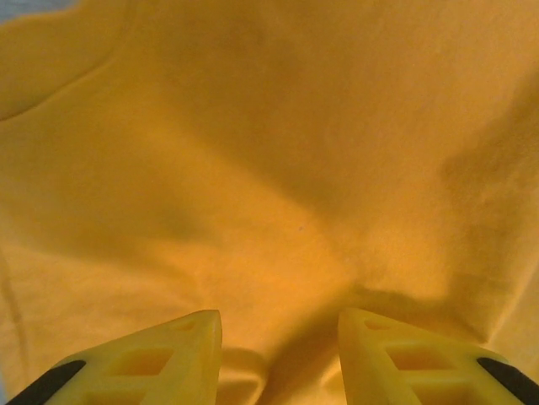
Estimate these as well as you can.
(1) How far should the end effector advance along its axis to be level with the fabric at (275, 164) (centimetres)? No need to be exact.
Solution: 3 cm more.
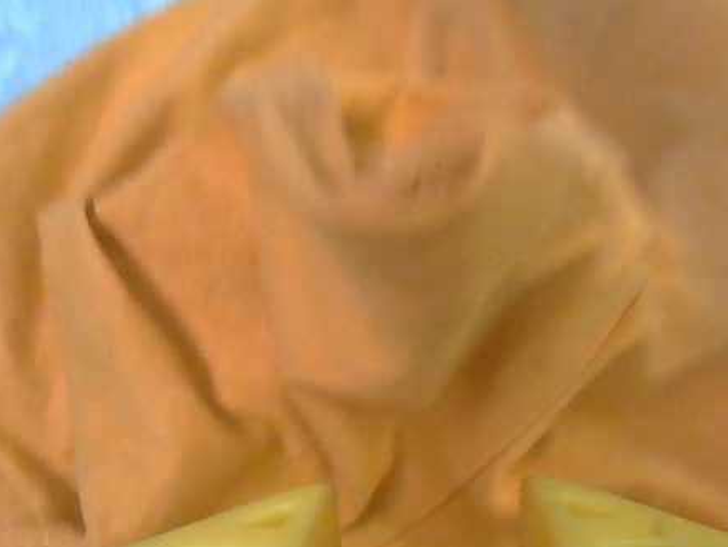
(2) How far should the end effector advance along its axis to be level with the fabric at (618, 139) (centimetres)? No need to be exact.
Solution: 18 cm more.
